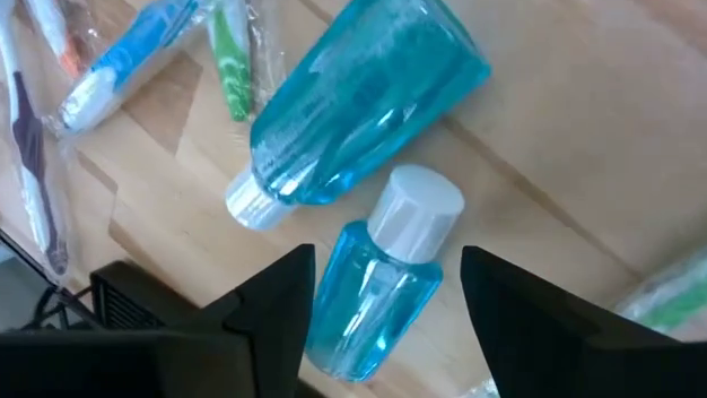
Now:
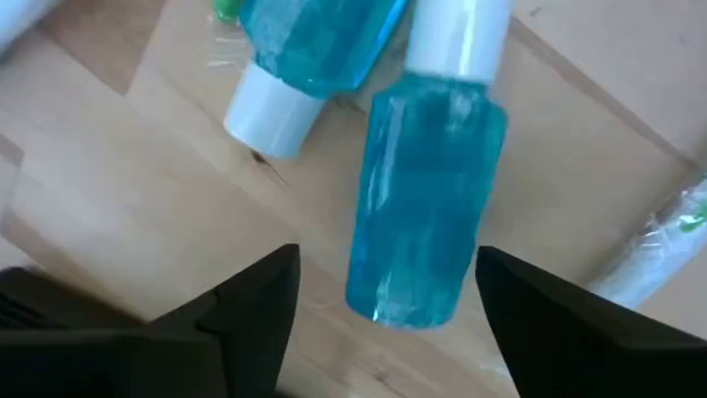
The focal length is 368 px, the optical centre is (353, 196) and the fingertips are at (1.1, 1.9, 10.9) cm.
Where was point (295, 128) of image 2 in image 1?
[273, 217]
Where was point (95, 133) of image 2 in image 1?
[158, 179]
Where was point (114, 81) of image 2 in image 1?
[166, 145]
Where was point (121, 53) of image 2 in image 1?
[169, 126]
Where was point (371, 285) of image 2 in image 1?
[328, 348]
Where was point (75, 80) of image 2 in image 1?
[143, 142]
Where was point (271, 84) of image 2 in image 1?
[257, 188]
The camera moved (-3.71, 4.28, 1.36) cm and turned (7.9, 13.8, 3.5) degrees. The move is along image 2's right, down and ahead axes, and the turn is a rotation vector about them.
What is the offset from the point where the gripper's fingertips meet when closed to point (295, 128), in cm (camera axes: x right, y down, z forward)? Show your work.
Same point in image 1: (273, 217)
Lens distortion: small
Corrected for the turn = (273, 217) rotated by (-7.9, -13.8, -3.5) degrees = (174, 281)
Parallax in y = 281 − 128 = 153 px
Pixels from centre = 281 − 196 = 85 px
Depth = (focal length × move down − pixels from centre × move ahead) ÷ parallax = (368 × 4.28 − 85 × 1.36) ÷ 153 = (1575.04 − 115.6) ÷ 153 = 1459.44 ÷ 153 = 9.5 cm
Right of the camera = (x − centre x) × depth ÷ focal length = (295 − 353) × 9.5 ÷ 368 = -1.5 cm
Down from the camera = (y − centre y) × depth ÷ focal length = (128 − 196) × 9.5 ÷ 368 = -1.8 cm
From the fingertips = (right, down, depth) − fingertips = (-1.5, -1.8, 9.5) − (1.1, 1.9, 10.9) = (-2.6, -3.7, -1.4) cm
Between the fingers? no
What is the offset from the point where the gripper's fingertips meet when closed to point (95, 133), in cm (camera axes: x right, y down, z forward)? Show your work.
Same point in image 1: (158, 179)
Lens distortion: small
Corrected for the turn = (158, 179) rotated by (-7.9, -13.8, -3.5) degrees = (24, 249)
Parallax in y = 249 − 133 = 116 px
Pixels from centre = 249 − 196 = 53 px
Depth = (focal length × move down − pixels from centre × move ahead) ÷ parallax = (368 × 4.28 − 53 × 1.36) ÷ 116 = (1575.04 − 72.08) ÷ 116 = 1502.96 ÷ 116 = 13.0 cm
Right of the camera = (x − centre x) × depth ÷ focal length = (95 − 353) × 13.0 ÷ 368 = -9.1 cm
Down from the camera = (y − centre y) × depth ÷ focal length = (133 − 196) × 13.0 ÷ 368 = -2.2 cm
From the fingertips = (right, down, depth) − fingertips = (-9.1, -2.2, 13.0) − (1.1, 1.9, 10.9) = (-10.2, -4.1, 2.1) cm
Between the fingers? no
